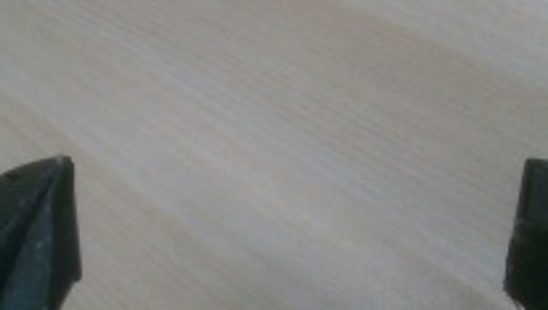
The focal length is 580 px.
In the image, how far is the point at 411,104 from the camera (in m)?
0.15

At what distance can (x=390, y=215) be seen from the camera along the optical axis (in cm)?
13.8

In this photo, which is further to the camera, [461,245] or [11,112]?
[11,112]

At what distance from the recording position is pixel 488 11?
164 mm

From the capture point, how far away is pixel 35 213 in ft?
0.26

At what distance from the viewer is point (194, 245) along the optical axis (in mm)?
140

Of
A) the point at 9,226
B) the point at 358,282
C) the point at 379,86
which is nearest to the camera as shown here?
the point at 9,226

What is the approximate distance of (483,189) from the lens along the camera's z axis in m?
0.14

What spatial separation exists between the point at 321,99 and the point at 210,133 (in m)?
0.03

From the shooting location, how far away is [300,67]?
0.16m

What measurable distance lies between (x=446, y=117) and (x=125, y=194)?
8.5 centimetres

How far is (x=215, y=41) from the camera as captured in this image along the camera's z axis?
0.17 meters

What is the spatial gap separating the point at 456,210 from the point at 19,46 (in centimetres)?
14.1

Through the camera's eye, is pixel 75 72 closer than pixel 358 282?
No

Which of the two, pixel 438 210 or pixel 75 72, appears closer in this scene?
pixel 438 210

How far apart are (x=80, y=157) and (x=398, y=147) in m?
0.09

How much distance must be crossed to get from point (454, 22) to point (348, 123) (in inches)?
1.73

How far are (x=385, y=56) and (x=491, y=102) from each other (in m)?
0.03

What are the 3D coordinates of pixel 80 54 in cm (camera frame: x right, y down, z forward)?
(-6.0, -3.1, 17.6)

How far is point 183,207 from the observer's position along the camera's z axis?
5.72 inches

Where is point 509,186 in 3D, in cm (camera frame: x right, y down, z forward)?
(5.5, 0.7, 13.8)

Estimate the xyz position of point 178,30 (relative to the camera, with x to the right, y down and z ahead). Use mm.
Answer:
(-29, -38, 176)

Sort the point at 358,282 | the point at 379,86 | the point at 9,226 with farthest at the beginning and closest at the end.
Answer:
the point at 379,86 → the point at 358,282 → the point at 9,226
